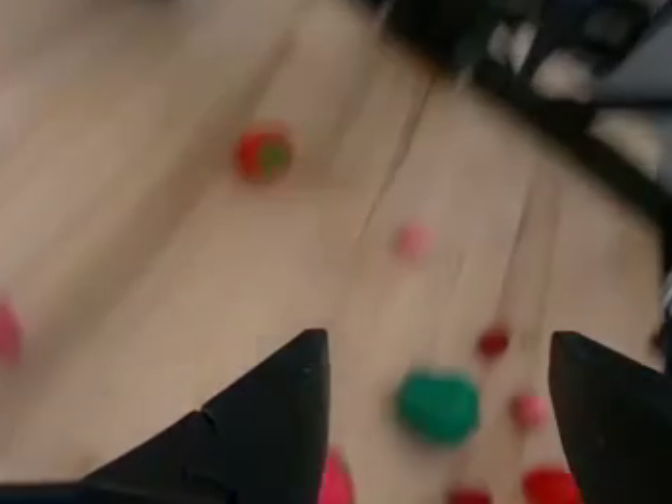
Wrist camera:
Q: what depth is the spot at pixel (x=513, y=429) at
No need to be exact.
A: 46 cm
Q: what depth is the spot at pixel (x=516, y=152) at
No need to be exact.
A: 67 cm
Q: what depth is the spot at pixel (x=453, y=112) at
No need to be exact.
A: 65 cm
Q: what depth is the spot at pixel (x=470, y=24) at
No need to be exact.
A: 46 cm
Q: what depth is the spot at pixel (x=235, y=345) at
No need to be exact.
A: 40 cm
Q: what depth is the spot at pixel (x=432, y=58) at
No need to be exact.
A: 68 cm
